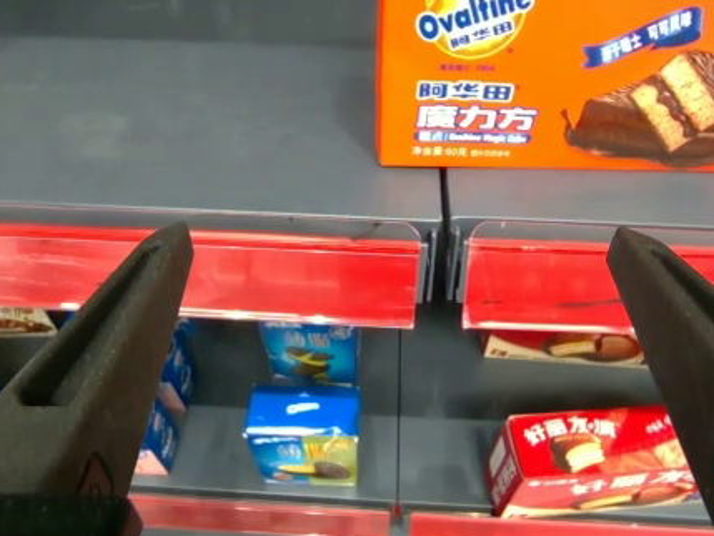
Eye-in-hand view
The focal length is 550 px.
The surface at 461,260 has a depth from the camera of 0.23 m.
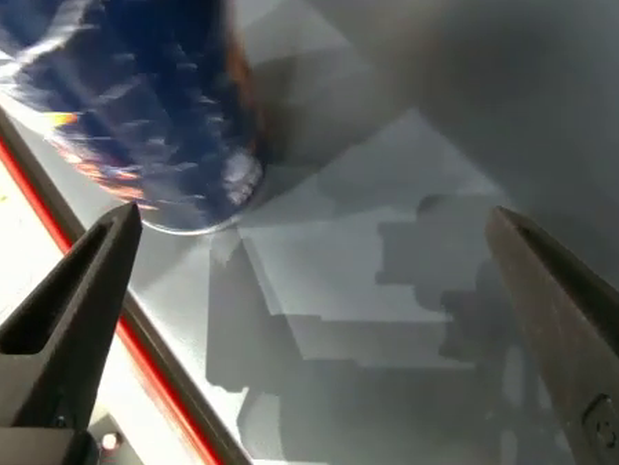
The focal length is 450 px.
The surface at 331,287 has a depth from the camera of 0.18 m.
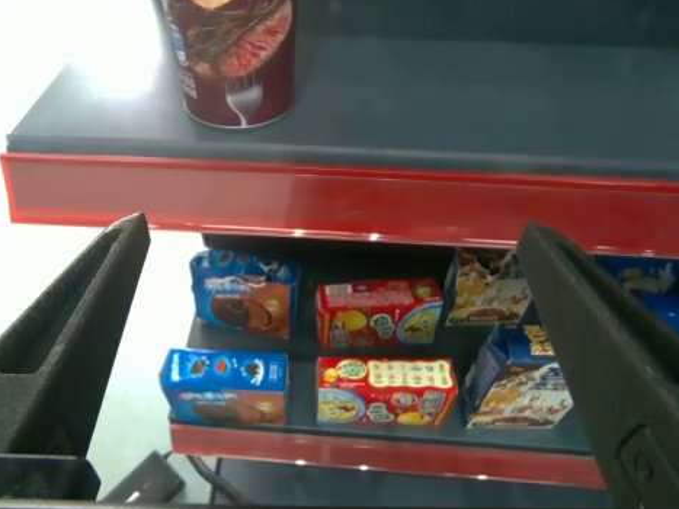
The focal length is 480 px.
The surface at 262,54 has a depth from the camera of 0.24 m.
